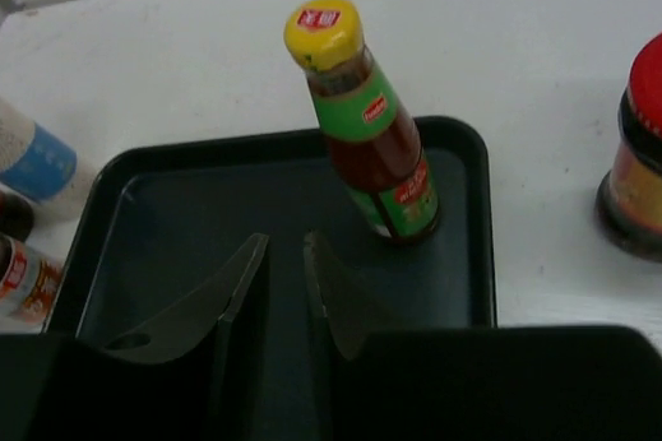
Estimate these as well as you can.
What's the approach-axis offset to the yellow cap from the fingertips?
97 mm or so.
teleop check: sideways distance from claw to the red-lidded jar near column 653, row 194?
Approximately 170 mm right.
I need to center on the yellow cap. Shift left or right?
Pretty sure it's right.
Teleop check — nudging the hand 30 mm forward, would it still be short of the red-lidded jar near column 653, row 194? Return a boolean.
true
